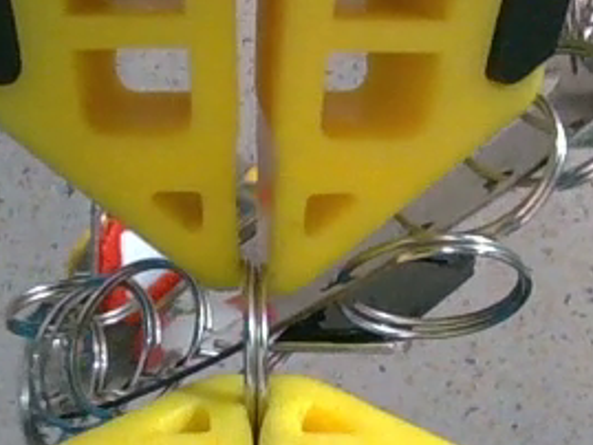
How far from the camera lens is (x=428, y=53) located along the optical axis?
0.081 m

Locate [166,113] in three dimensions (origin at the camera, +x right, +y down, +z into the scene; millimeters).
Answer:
(-13, -11, 83)

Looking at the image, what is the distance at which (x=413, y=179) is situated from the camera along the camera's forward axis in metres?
0.087

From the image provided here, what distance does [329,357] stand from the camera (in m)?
0.365

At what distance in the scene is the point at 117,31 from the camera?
0.243ft

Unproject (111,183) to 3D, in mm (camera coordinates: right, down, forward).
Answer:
(-18, -4, 84)

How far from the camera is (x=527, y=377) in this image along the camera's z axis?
1.158ft

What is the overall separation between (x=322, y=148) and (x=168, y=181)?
1.6 cm

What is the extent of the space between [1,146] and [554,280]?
0.236 metres

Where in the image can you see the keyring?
[261, 333]

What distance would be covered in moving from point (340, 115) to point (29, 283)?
0.321 m

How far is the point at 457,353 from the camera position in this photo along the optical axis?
35.5 centimetres

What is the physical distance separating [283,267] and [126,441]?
0.025 m

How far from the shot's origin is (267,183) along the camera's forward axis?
0.292 ft

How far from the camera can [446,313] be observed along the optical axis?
34.8cm
